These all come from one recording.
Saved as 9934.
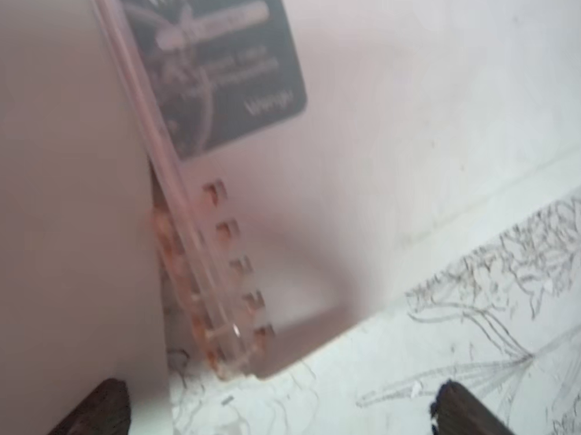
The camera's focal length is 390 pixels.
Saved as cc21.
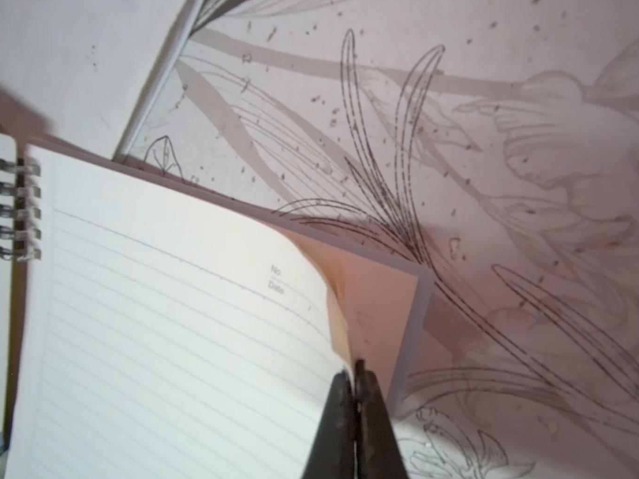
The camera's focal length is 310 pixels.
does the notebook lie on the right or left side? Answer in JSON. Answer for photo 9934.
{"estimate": "right"}
